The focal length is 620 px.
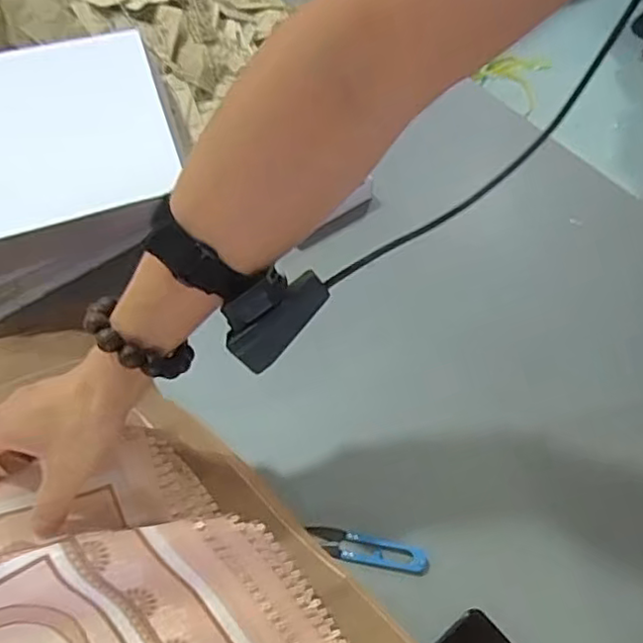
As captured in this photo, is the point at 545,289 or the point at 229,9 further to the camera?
the point at 229,9

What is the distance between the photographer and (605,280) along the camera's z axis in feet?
2.25

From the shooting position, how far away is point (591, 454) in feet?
1.73

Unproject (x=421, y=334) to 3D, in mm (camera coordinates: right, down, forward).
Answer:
(120, 19, 711)

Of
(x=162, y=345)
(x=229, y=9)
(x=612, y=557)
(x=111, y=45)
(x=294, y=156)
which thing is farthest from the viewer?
(x=229, y=9)

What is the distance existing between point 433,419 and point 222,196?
17.47 inches

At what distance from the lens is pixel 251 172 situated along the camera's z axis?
33.0 cm

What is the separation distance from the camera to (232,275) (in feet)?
1.23

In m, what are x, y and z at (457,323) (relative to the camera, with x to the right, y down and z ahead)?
(0.163, 0.006, 0.713)

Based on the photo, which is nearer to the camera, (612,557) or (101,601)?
(101,601)

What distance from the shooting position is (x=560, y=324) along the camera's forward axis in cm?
69.5

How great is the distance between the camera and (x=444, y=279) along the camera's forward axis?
712 mm

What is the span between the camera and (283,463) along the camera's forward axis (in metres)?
0.67

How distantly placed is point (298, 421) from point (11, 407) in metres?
0.31

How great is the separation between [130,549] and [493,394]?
435 mm

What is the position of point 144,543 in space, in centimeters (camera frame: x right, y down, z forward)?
(-12.0, 15.7, 43.0)

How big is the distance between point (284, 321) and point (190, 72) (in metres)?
0.45

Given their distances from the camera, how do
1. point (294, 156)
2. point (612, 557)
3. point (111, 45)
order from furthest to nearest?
point (111, 45) > point (612, 557) > point (294, 156)

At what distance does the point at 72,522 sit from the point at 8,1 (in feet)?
1.91

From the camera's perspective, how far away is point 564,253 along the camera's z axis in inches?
27.42

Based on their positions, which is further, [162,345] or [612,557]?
[612,557]

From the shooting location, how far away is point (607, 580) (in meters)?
0.47

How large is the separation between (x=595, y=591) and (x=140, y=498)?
0.38 meters
